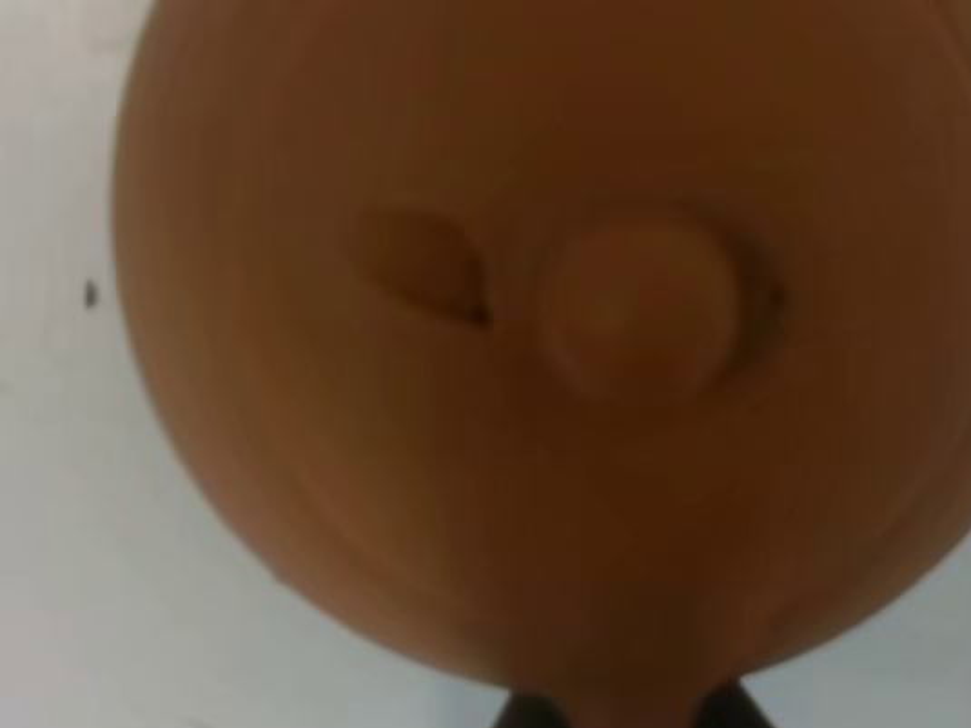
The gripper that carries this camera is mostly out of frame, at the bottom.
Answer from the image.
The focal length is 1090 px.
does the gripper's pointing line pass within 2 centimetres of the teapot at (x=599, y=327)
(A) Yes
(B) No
B
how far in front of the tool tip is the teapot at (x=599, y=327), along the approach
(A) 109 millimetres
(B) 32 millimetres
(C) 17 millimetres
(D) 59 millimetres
B
